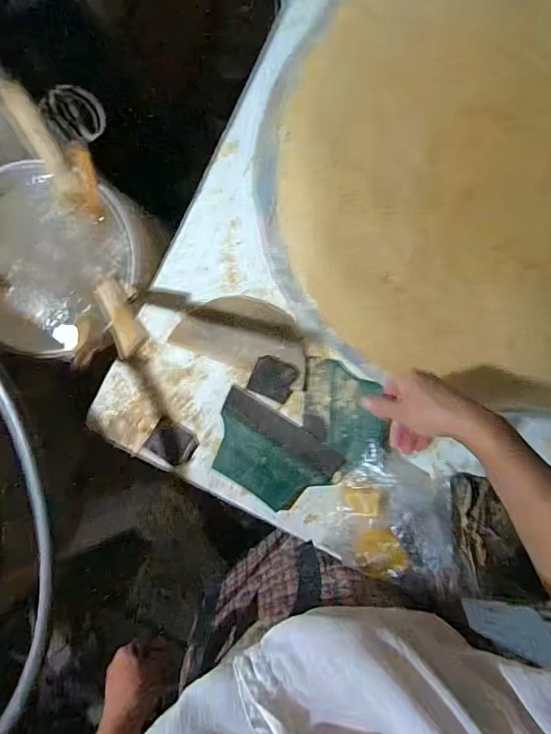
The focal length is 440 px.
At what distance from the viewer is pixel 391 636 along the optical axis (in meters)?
0.29

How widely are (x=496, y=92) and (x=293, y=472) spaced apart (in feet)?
1.92

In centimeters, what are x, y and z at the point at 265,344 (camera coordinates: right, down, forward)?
(-1.5, -3.4, 65.2)

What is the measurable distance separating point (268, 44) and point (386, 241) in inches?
13.14

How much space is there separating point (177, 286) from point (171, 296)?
0.02 m

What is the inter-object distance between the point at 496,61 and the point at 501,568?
0.70 metres

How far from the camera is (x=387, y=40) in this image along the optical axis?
583mm

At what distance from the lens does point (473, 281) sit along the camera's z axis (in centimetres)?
60.1

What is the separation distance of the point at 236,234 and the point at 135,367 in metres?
0.25

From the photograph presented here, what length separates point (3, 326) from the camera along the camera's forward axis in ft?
2.35

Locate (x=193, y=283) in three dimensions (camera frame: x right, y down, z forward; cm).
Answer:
(-12.1, -12.4, 65.0)

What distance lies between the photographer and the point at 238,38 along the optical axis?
100.1 centimetres

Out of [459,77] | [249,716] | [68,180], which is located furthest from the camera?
[68,180]

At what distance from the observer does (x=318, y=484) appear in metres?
0.66

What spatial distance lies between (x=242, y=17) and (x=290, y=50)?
1.658 ft

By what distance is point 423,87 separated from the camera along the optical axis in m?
0.58

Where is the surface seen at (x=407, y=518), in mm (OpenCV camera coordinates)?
(185, 212, 612)

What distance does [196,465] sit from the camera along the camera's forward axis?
667 mm

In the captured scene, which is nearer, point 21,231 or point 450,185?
point 450,185

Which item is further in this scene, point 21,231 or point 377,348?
point 21,231

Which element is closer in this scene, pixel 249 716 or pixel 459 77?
pixel 249 716

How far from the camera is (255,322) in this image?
0.65 m

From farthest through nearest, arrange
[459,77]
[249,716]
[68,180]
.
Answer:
1. [68,180]
2. [459,77]
3. [249,716]
